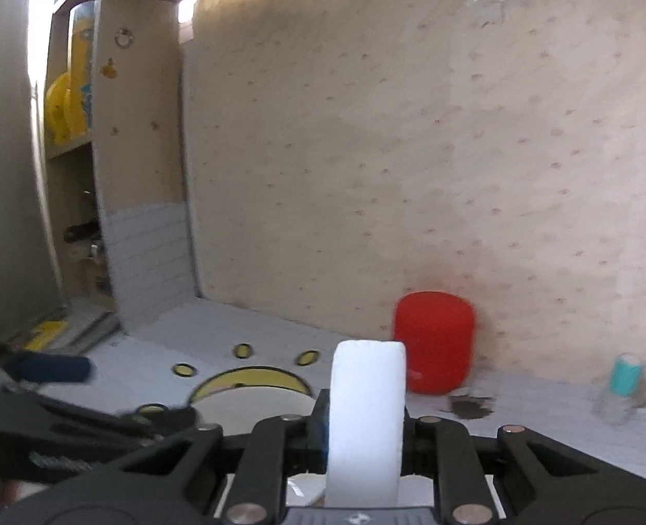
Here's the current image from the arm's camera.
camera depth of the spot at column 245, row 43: 46 cm.
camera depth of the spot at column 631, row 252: 29 cm.
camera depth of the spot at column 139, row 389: 40 cm.
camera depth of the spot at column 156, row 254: 56 cm.
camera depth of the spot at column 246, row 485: 7 cm.
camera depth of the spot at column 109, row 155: 46 cm.
